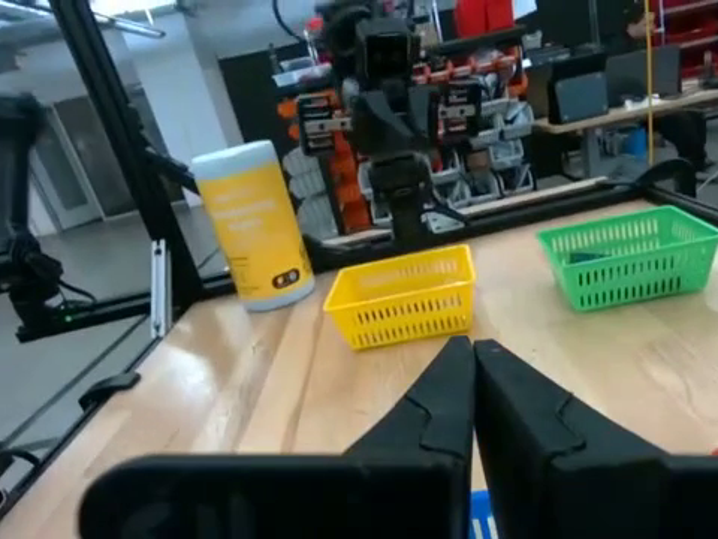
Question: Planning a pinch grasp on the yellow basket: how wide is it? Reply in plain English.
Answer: The estimated width of the yellow basket is 143 mm.

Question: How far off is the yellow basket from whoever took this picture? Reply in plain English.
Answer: Seen from the camera, the yellow basket lies at a depth of 468 mm.

